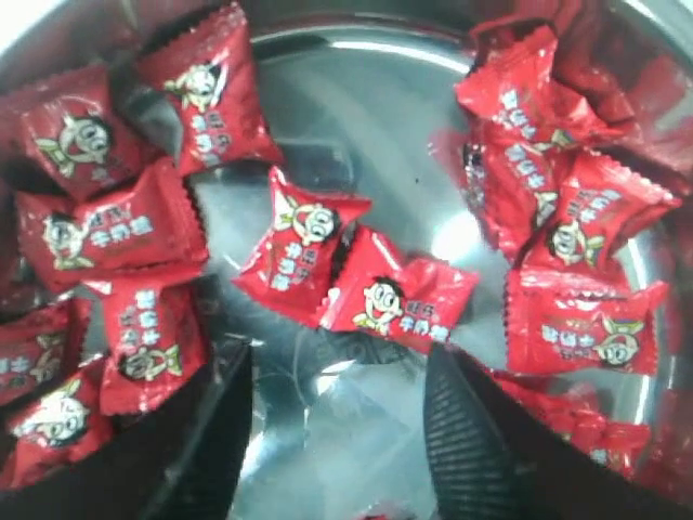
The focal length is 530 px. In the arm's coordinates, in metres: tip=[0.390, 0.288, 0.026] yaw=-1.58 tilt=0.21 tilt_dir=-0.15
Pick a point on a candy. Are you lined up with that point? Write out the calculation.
Candy: at (287, 273)
Where the gripper would land: (338, 335)
Gap right in the image ≈ -0.014 m
Gap up in the image ≈ 0.019 m
Image right, in the arm's axes = (cos(yaw), sin(yaw)) = (cos(-1.58), sin(-1.58)) = (-0.009, -1.000)
Image up, in the arm's axes = (-sin(yaw), cos(yaw)) = (1.000, -0.009)
Move = gap right × image right + gap up × image up = -0.014 × (-0.009, -1.000) + 0.019 × (1.000, -0.009) = (0.019, 0.014) m
Target = tip + move = (0.390, 0.288) + (0.019, 0.014) = (0.409, 0.302) m
Distance to move = √(0.019² + 0.014²) = 0.024 m
Lined up (within 0.02 m)? 0.024 ≥ 0.02, so no
